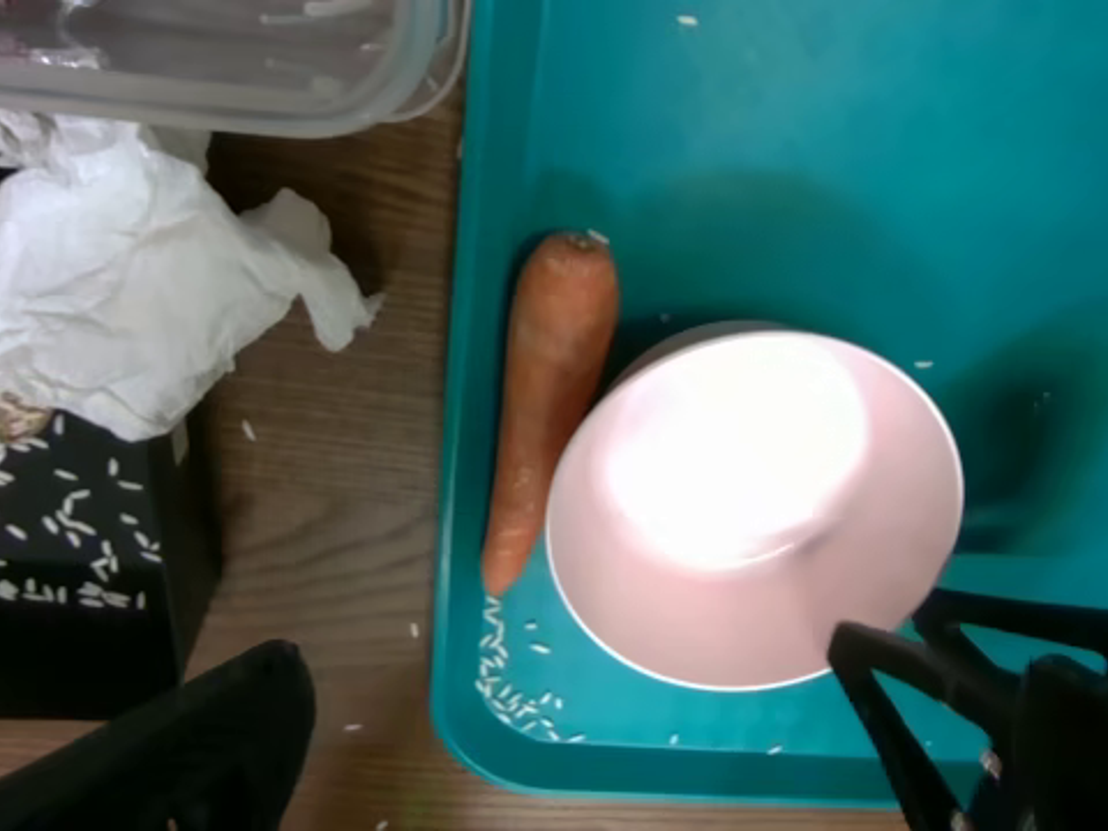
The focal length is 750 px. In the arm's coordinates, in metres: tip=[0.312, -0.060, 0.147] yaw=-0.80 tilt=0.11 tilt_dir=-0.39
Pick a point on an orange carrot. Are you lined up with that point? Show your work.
Orange carrot: at (564, 308)
Going straight down, the gripper lands at: (617, 345)
Gap right in the image ~ -0.014 m
Gap up in the image ~ 0.014 m
Image right, in the arm's axes = (cos(yaw), sin(yaw)) = (cos(-0.80), sin(-0.80)) = (0.697, -0.717)
Image up, in the arm's axes = (-sin(yaw), cos(yaw)) = (0.717, 0.697)
Move = gap right * image right + gap up * image up = -0.014 * (0.697, -0.717) + 0.014 * (0.717, 0.697) = (0.000, 0.020) m
New position = tip + move = (0.312, -0.060) + (0.000, 0.020) = (0.312, -0.040) m
Distance to move = sqrt(0.000**2 + 0.020**2) = 0.02000 m
Lined up (within 0.02 m)? 0.02000 >= 0.02, so no
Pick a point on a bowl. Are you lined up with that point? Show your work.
Bowl: at (753, 499)
Going straight down, the gripper lands at: (617, 345)
Gap right in the image ~ 0.046 m
Gap up in the image ~ -0.060 m
Image right, in the arm's axes = (cos(yaw), sin(yaw)) = (cos(-0.80), sin(-0.80)) = (0.697, -0.717)
Image up, in the arm's axes = (-sin(yaw), cos(yaw)) = (0.717, 0.697)
Move = gap right * image right + gap up * image up = 0.046 * (0.697, -0.717) + (-0.060) * (0.717, 0.697) = (-0.011, -0.075) m
New position = tip + move = (0.312, -0.060) + (-0.011, -0.075) = (0.301, -0.135) m
Distance to move = sqrt((-0.011)**2 + (-0.075)**2) = 0.076 m
Lined up (within 0.02 m)? 0.076 >= 0.02, so no
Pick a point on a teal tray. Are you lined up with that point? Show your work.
Teal tray: at (1005, 188)
Going straight down, the gripper lands at: (617, 345)
Gap right in the image ~ 0.118 m
Gap up in the image ~ 0.043 m
Image right, in the arm's axes = (cos(yaw), sin(yaw)) = (cos(-0.80), sin(-0.80)) = (0.697, -0.717)
Image up, in the arm's axes = (-sin(yaw), cos(yaw)) = (0.717, 0.697)
Move = gap right * image right + gap up * image up = 0.118 * (0.697, -0.717) + 0.043 * (0.717, 0.697) = (0.113, -0.055) m
New position = tip + move = (0.312, -0.060) + (0.113, -0.055) = (0.425, -0.115) m
Distance to move = sqrt(0.113**2 + (-0.055)**2) = 0.126 m
Lined up (within 0.02 m)? 0.126 >= 0.02, so no
